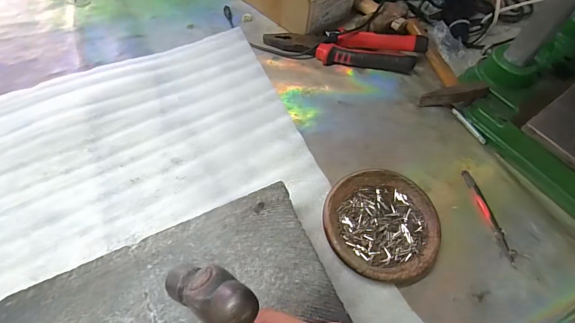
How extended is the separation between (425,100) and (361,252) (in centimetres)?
23.1

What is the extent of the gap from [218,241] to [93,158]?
0.19 m

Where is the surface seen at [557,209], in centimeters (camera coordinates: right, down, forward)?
(30.5, 5.4, 37.1)

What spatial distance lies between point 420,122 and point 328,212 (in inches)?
7.52

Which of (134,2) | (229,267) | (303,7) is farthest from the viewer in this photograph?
(134,2)

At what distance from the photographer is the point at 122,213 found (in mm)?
320

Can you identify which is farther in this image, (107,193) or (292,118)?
(292,118)

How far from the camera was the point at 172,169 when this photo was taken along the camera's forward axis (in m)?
0.35

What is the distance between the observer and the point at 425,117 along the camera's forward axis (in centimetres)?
42.4

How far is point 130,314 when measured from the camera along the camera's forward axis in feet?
0.73

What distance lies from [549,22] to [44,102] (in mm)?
583

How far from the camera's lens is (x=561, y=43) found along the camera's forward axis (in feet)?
1.68

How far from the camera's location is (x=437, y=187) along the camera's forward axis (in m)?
0.37

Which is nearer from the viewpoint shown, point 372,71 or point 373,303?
point 373,303

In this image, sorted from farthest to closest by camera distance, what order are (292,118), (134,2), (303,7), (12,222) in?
(134,2)
(303,7)
(292,118)
(12,222)

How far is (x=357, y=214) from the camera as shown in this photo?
0.33 m

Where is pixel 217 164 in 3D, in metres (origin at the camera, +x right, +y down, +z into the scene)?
(-0.076, 0.003, 0.357)

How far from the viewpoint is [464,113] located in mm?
437

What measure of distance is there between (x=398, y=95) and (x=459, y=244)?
20.3 cm

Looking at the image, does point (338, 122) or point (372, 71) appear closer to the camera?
point (338, 122)

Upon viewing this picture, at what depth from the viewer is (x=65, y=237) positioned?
0.30 m

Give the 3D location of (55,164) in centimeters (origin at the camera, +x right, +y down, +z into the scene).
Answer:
(-24.2, 0.4, 34.2)

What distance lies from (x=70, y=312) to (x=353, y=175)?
0.27 m
